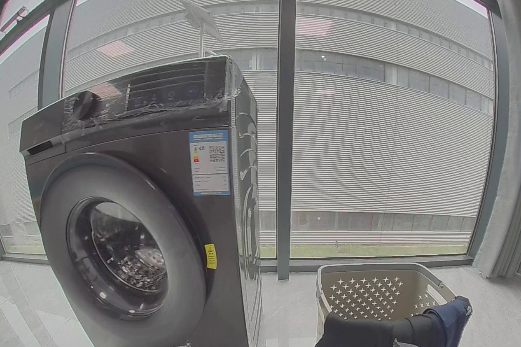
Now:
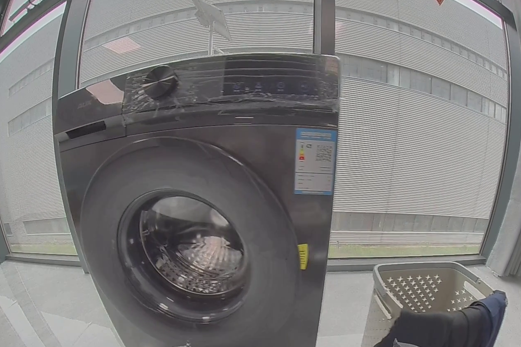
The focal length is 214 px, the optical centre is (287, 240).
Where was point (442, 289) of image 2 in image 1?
[403, 292]
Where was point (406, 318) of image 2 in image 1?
[332, 324]
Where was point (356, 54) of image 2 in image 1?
[322, 50]
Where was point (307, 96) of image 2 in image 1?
[193, 100]
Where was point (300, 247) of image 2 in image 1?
[207, 247]
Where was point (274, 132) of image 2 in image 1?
[170, 139]
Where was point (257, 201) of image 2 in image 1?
[157, 205]
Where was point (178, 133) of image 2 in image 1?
[99, 147]
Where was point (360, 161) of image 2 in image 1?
[329, 159]
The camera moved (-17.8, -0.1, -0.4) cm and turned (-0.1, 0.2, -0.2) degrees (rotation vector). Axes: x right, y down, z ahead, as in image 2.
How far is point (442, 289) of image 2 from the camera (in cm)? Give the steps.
Same point in image 1: (403, 292)
Lens distortion: too large to triangulate
Depth: about 69.2 cm
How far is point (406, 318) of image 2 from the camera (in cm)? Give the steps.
Same point in image 1: (332, 324)
Lens distortion: too large to triangulate
Depth: about 43.2 cm
